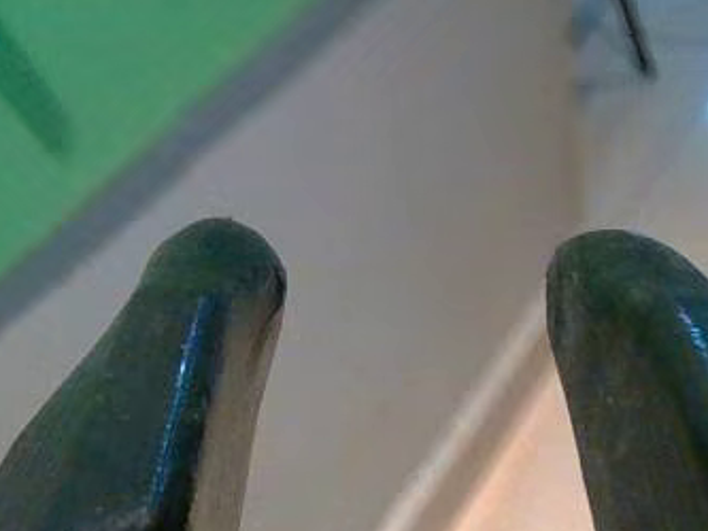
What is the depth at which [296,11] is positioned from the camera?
1.519 feet

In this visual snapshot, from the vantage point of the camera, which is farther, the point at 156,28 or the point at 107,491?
the point at 156,28

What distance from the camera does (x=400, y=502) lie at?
0.786 m

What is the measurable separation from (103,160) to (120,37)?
0.057m

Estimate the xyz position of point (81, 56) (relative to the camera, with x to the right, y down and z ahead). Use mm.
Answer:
(-118, -90, 364)

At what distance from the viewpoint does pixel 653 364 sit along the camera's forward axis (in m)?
0.075

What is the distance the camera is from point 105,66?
0.375 metres

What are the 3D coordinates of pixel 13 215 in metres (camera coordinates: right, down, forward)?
(-0.144, -0.021, 0.363)

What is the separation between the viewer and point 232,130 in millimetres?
455

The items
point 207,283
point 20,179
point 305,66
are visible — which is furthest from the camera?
point 305,66

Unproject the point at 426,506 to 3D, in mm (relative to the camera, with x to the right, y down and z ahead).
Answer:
(67, 221, 819)

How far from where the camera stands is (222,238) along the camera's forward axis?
0.095m

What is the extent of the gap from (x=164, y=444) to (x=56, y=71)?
32.9cm

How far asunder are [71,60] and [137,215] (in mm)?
87

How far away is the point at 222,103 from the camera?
0.441 m

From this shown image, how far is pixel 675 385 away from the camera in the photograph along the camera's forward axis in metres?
0.071

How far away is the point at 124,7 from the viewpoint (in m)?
0.374

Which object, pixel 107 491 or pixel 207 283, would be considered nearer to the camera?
pixel 107 491

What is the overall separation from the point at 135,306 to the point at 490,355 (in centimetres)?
77.7

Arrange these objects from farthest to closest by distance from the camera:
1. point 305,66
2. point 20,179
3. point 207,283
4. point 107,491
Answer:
point 305,66 > point 20,179 > point 207,283 > point 107,491

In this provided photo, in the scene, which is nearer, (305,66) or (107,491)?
(107,491)

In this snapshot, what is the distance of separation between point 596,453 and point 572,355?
0.012 metres

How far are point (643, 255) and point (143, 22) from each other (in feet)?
1.113
